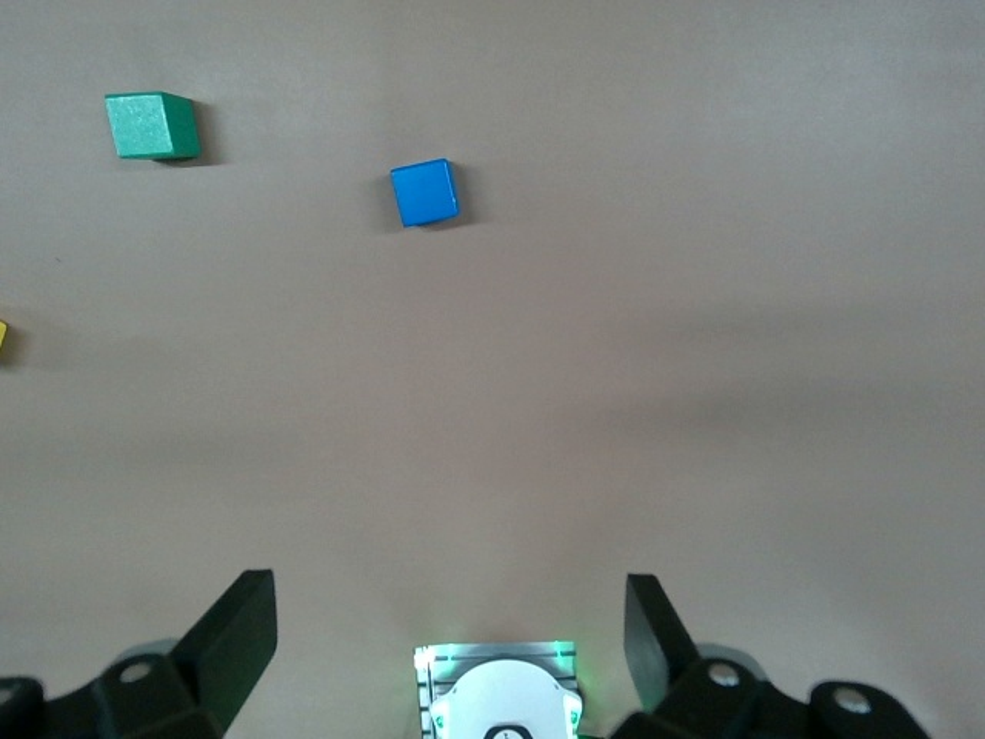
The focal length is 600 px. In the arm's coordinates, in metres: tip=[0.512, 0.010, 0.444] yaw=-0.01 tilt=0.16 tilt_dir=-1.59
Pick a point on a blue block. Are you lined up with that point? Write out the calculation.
Blue block: pixel (422, 185)
Going straight down, the gripper lands at: (480, 307)
Error right in the picture ≈ -0.047 m
Error up in the picture ≈ 0.117 m
Picture right, in the arm's axes = (cos(yaw), sin(yaw)) = (cos(-0.01), sin(-0.01)) = (1.000, -0.010)
Picture up, in the arm's axes = (-sin(yaw), cos(yaw)) = (0.010, 1.000)
Move = error right * picture right + error up * picture up = -0.047 * (1.000, -0.010) + 0.117 * (0.010, 1.000) = (-0.046, 0.117) m
Goal = tip + move = (0.512, 0.010) + (-0.046, 0.117) = (0.466, 0.127) m
Distance to move = sqrt((-0.046)^2 + 0.117^2) = 0.126 m
Lined up (within 0.02 m)? 0.126 >= 0.02, so no
